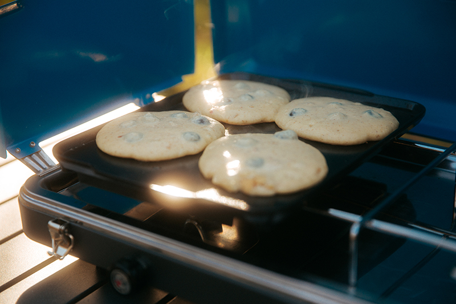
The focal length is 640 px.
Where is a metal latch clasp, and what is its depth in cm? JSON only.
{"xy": [60, 238], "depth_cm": 57.6}
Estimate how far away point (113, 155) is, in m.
0.62
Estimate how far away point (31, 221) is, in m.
0.60
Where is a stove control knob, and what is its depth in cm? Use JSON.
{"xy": [127, 275], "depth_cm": 52.6}
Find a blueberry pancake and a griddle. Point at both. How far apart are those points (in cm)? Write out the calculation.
Blueberry pancake: at (263, 163), depth: about 56.2 cm
Griddle: at (190, 172), depth: about 59.1 cm
Offset across the image: about 6.7 cm
Depth offset = 59.1 - 56.2 = 2.9 cm
Total distance = sqrt(offset across the image^2 + depth offset^2) = sqrt(6.7^2 + 2.9^2) = 7.3 cm
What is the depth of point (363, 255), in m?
0.54
